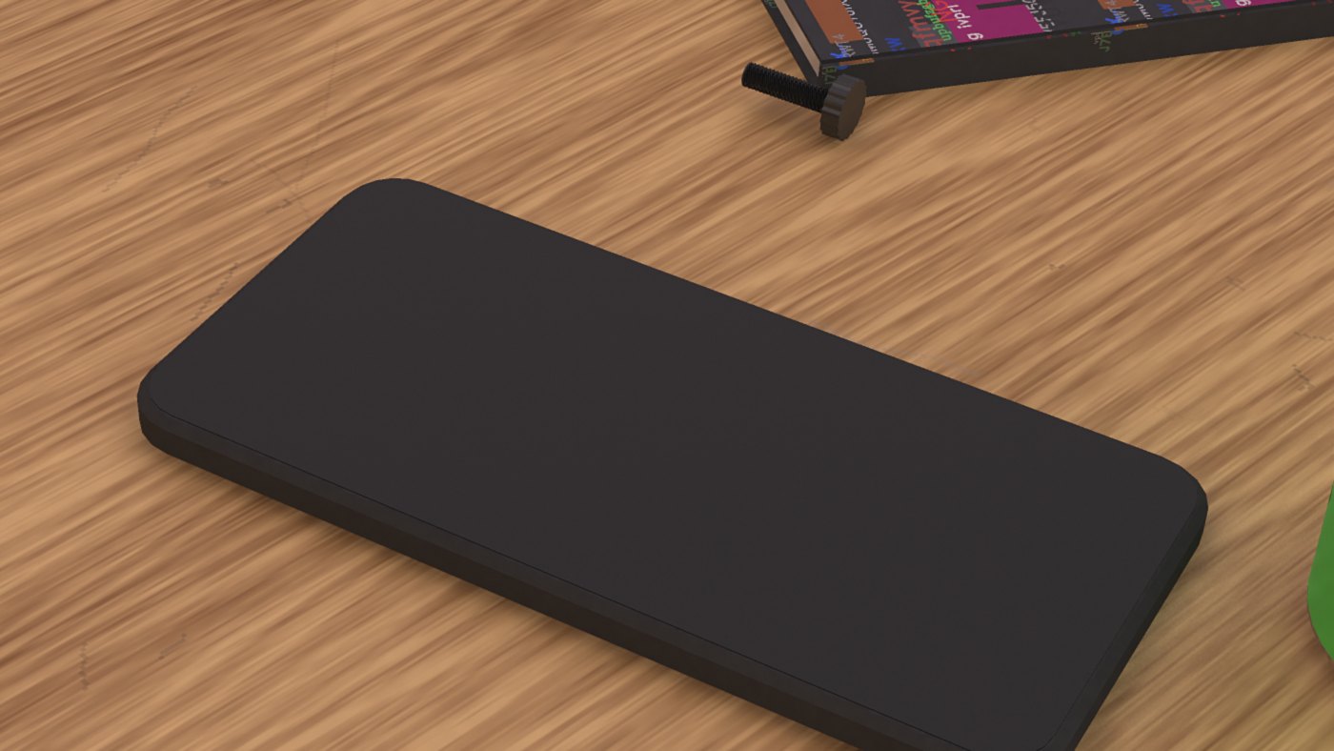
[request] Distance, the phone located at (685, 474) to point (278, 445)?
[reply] approx. 6 cm
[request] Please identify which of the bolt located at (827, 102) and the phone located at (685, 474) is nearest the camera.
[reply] the phone
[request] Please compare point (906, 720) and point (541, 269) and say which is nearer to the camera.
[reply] point (906, 720)
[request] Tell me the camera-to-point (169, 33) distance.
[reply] approx. 55 cm
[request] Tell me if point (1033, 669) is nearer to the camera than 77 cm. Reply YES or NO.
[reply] YES
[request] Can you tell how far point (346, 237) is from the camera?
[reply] approx. 49 cm
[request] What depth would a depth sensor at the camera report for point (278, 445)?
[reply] approx. 45 cm
